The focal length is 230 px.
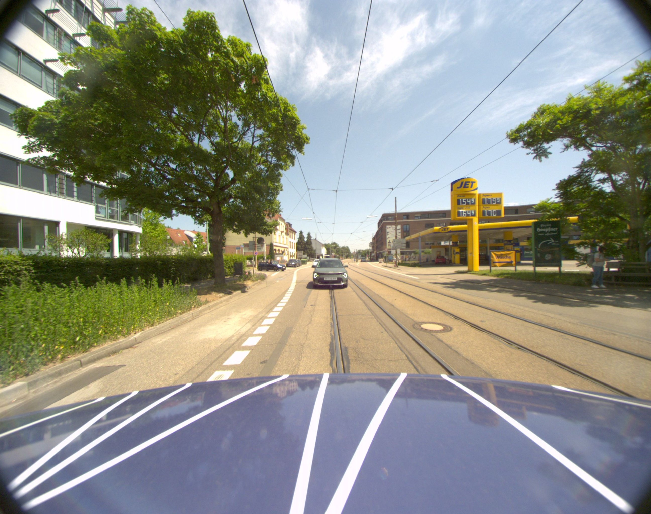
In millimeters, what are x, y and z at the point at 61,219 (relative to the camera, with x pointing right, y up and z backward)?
(-16744, 2526, -14449)

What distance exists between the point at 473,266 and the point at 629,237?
9007mm

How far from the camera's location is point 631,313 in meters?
6.40

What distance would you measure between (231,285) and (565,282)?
56.0 feet

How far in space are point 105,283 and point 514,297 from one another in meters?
16.3

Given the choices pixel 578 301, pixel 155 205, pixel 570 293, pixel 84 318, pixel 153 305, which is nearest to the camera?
pixel 84 318

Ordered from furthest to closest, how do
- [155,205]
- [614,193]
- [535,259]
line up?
[535,259]
[614,193]
[155,205]

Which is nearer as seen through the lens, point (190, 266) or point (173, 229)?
point (190, 266)

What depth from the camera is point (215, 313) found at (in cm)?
759

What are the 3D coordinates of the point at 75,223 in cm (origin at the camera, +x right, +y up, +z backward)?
(-1674, 240, -1521)

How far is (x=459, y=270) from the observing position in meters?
25.1

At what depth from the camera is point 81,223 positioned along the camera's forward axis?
15.6 metres

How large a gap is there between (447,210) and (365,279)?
73.5 m

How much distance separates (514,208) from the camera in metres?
73.1

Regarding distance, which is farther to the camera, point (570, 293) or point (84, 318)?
point (570, 293)

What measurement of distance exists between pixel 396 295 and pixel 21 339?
9932mm

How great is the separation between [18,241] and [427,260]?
54.7 m

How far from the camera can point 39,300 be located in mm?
4194

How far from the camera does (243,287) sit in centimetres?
1245

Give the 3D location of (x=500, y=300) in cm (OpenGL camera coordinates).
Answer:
(639, -152, -842)

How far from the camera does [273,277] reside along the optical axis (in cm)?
2091

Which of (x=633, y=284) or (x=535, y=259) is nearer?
(x=633, y=284)

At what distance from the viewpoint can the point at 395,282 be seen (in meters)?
15.0
